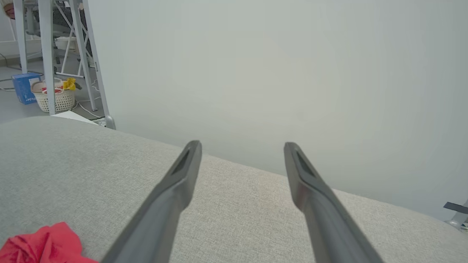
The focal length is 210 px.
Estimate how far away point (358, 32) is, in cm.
43.2
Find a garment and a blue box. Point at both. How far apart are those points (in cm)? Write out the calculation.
Garment: pixel (38, 256), depth ≈ 19.9 cm
Blue box: pixel (23, 80), depth ≈ 147.1 cm
Offset across the image ≈ 142.7 cm
Depth offset = 147.1 − 19.9 = 127.2 cm
Total distance = √(offset across the image² + depth offset²) = √(142.7² + 127.2²) = 191.2 cm
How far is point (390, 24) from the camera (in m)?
0.406
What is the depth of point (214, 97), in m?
0.633
